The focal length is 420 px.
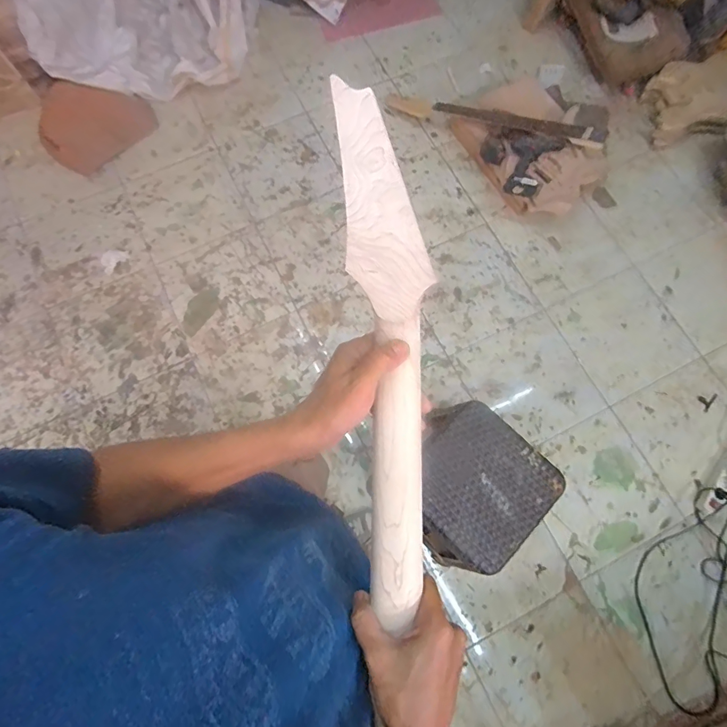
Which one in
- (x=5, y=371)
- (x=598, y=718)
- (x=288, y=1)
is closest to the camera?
(x=598, y=718)

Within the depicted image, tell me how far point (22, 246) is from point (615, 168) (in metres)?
2.221

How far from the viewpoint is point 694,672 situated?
1.166 meters

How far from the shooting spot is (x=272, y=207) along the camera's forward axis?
1.583 metres

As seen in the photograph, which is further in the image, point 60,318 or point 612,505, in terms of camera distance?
point 60,318

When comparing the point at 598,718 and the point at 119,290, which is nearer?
the point at 598,718

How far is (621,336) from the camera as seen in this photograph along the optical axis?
1447mm

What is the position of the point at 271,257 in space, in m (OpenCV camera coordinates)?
(-0.333, -0.383, 1.535)

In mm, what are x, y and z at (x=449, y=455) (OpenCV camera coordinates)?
(188, 202, 928)

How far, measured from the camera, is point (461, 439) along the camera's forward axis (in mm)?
934

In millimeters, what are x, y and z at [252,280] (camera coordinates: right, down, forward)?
(-397, -298, 1513)

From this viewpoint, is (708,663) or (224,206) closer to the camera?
(708,663)

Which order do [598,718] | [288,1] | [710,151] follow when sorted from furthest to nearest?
[288,1] → [710,151] → [598,718]

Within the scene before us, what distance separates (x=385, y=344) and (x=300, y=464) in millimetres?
440

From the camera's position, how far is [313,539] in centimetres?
44.4

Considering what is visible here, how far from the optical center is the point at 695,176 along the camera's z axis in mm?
1573

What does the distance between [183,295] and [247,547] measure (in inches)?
52.86

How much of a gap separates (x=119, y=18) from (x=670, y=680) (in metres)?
2.856

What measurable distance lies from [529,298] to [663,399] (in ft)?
1.801

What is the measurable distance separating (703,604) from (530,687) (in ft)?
1.779

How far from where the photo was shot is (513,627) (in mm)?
1219

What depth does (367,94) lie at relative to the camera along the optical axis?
1.099 ft

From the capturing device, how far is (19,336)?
145.9 cm
